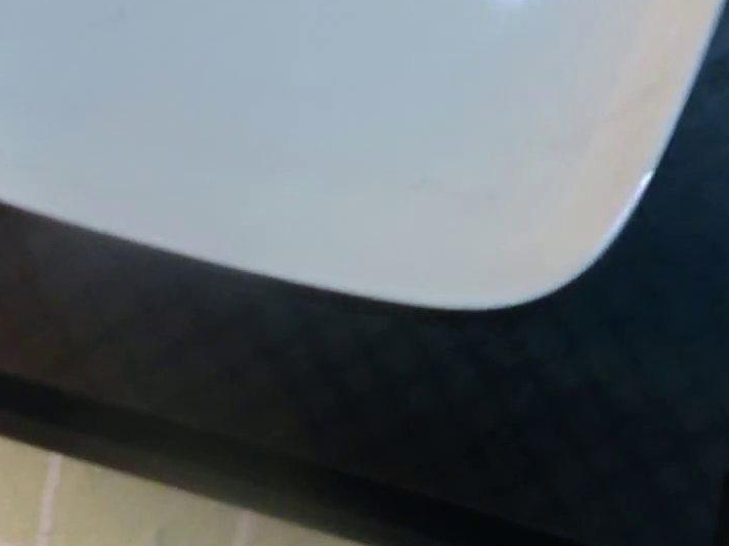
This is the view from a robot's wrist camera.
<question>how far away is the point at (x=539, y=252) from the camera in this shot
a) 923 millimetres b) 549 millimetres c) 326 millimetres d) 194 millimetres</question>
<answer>d)</answer>
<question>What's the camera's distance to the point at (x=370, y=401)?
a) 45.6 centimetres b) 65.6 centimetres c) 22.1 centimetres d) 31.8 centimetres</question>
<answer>c)</answer>
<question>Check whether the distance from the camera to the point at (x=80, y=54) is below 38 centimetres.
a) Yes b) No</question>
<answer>a)</answer>
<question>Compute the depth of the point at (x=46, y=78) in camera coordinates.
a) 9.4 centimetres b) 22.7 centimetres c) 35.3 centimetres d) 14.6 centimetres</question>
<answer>b)</answer>
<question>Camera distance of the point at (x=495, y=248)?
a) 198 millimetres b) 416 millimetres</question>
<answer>a)</answer>
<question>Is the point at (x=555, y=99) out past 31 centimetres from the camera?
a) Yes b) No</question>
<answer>b)</answer>
